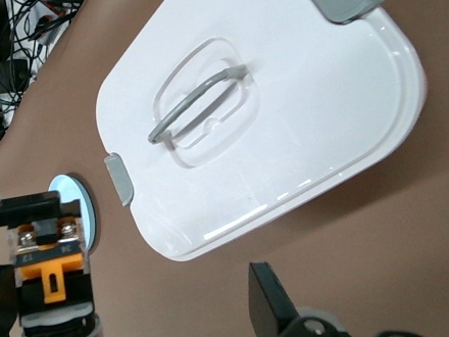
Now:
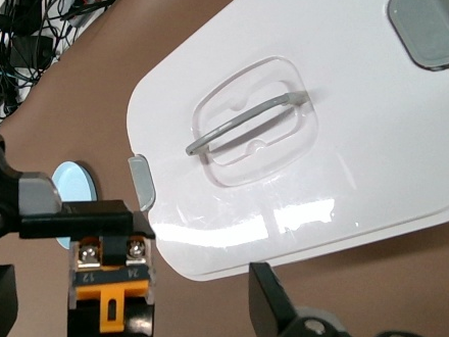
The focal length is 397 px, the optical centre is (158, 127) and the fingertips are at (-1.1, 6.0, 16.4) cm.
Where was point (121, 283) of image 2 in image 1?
[57, 259]
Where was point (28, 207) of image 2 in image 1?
out of view
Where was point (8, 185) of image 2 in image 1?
out of view
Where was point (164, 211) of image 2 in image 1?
[144, 202]
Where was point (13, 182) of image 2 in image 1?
out of view
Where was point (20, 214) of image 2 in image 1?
out of view
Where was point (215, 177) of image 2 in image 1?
[182, 160]
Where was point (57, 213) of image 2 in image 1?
out of view
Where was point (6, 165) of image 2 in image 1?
out of view
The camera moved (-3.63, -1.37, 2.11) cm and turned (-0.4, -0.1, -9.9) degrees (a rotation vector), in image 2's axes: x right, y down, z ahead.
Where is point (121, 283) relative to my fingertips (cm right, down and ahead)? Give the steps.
In image 1: (57, 259)
Lens distortion: small
With the camera's turn undone = (57, 259) rotated by (0.4, 0.1, 9.9) degrees = (37, 237)
Disparity in x = 37 - 121 = -84 px
Pixels from centre = 37 - 158 = -121 px
Depth = (focal length * move right - pixels from centre * move ahead) / disparity = (397 * (-3.63) - (-121) * 2.11) / (-84) = (-1441.11 - (-255.31)) / (-84) = -1185.8 / (-84) = 14.1 cm
Right of the camera = (x - centre x) * depth / focal length = (121 - 158) * 14.1 / 397 = -1.3 cm
Down from the camera = (y - centre y) * depth / focal length = (283 - 127) * 14.1 / 397 = 5.5 cm
From the fingertips = (right, down, depth) - fingertips = (-1.3, 5.5, 14.1) - (-1.1, 6.0, 16.4) = (-0.2, -0.5, -2.3) cm
If I closed now, would that point be between the fingertips? yes
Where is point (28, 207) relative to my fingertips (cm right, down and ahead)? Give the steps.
In image 1: out of view, so can't triangulate
Depth ≈ 14.7 cm
Right of the camera = (x - centre x) * depth / focal length = (28 - 158) * 14.7 / 397 = -4.8 cm
Down from the camera = (y - centre y) * depth / focal length = (207 - 127) * 14.7 / 397 = 3.0 cm
From the fingertips = (right, down, depth) - fingertips = (-4.8, 3.0, 14.7) - (-1.1, 6.0, 16.4) = (-3.7, -3.0, -1.7) cm
If I closed now, would that point be between the fingertips? no
